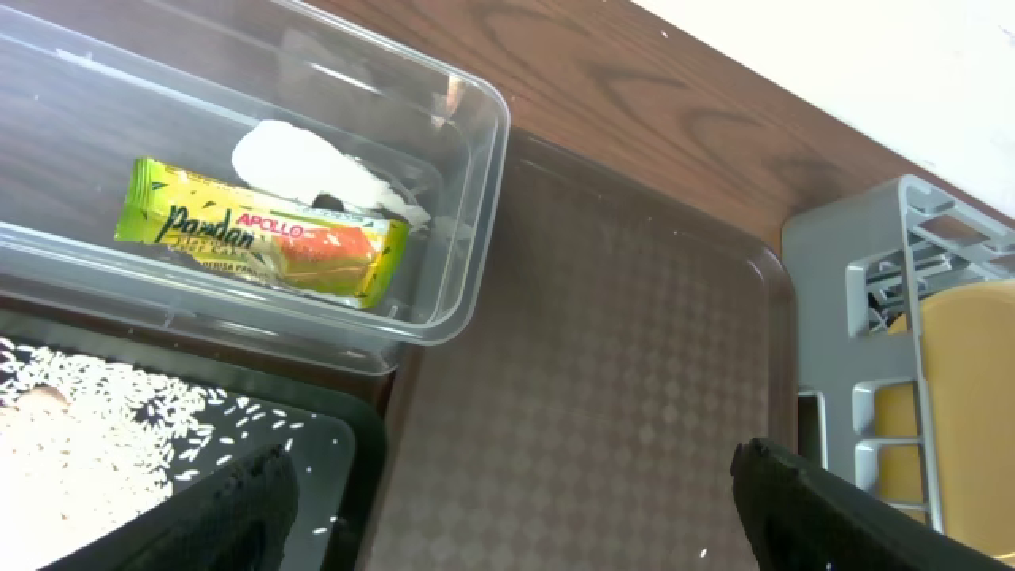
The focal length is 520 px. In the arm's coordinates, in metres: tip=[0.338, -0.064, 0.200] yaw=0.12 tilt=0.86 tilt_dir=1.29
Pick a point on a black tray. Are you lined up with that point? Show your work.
Black tray: at (343, 460)
Spot straight below the gripper: (353, 458)
Offset right in the picture ≈ -0.005 m
Offset up in the picture ≈ -0.001 m
Picture right, in the arm's axes = (cos(yaw), sin(yaw)) = (cos(0.12), sin(0.12)) = (0.993, 0.120)
Picture up, in the arm's axes = (-sin(yaw), cos(yaw)) = (-0.120, 0.993)
Move = offset right · picture right + offset up · picture up = -0.005 · (0.993, 0.120) + (-0.001) · (-0.120, 0.993) = (-0.005, -0.002) m
Target = tip + move = (0.338, -0.064) + (-0.005, -0.002) = (0.333, -0.066) m
Length of the move = √((-0.005)² + (-0.002)²) = 0.005 m
Lined up (within 0.02 m)? 0.005 < 0.02, so yes
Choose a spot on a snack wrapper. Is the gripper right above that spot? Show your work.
Snack wrapper: at (260, 235)
Spot straight below the gripper: (353, 458)
Offset right in the picture ≈ -0.060 m
Offset up in the picture ≈ 0.110 m
Picture right, in the arm's axes = (cos(yaw), sin(yaw)) = (cos(0.12), sin(0.12)) = (0.993, 0.120)
Picture up, in the arm's axes = (-sin(yaw), cos(yaw)) = (-0.120, 0.993)
Move = offset right · picture right + offset up · picture up = -0.060 · (0.993, 0.120) + 0.110 · (-0.120, 0.993) = (-0.073, 0.102) m
Target = tip + move = (0.338, -0.064) + (-0.073, 0.102) = (0.265, 0.038) m
Length of the move = √((-0.073)² + 0.102²) = 0.125 m
Lined up (within 0.02 m)? 0.125 ≥ 0.02, so no
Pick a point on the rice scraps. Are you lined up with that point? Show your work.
Rice scraps: at (95, 436)
Spot straight below the gripper: (353, 458)
Offset right in the picture ≈ -0.115 m
Offset up in the picture ≈ 0.008 m
Picture right, in the arm's axes = (cos(yaw), sin(yaw)) = (cos(0.12), sin(0.12)) = (0.993, 0.120)
Picture up, in the arm's axes = (-sin(yaw), cos(yaw)) = (-0.120, 0.993)
Move = offset right · picture right + offset up · picture up = -0.115 · (0.993, 0.120) + 0.008 · (-0.120, 0.993) = (-0.115, -0.006) m
Target = tip + move = (0.338, -0.064) + (-0.115, -0.006) = (0.223, -0.070) m
Length of the move = √((-0.115)² + (-0.006)²) = 0.115 m
Lined up (within 0.02 m)? 0.115 ≥ 0.02, so no
